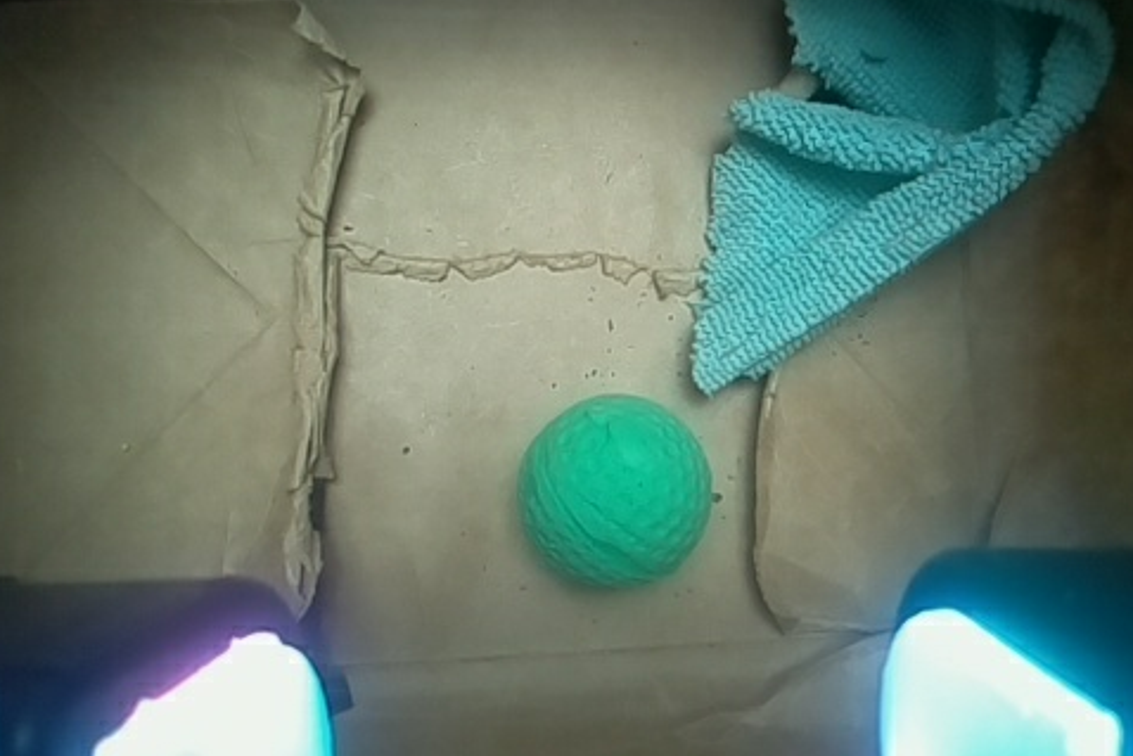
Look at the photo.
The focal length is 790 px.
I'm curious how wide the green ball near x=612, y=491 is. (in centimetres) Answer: 4.1 cm
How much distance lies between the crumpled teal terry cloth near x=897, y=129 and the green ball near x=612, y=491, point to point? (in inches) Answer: 3.8 in
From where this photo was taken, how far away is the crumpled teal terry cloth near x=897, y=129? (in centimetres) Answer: 16.3 cm
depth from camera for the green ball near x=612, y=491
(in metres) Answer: 0.156 m
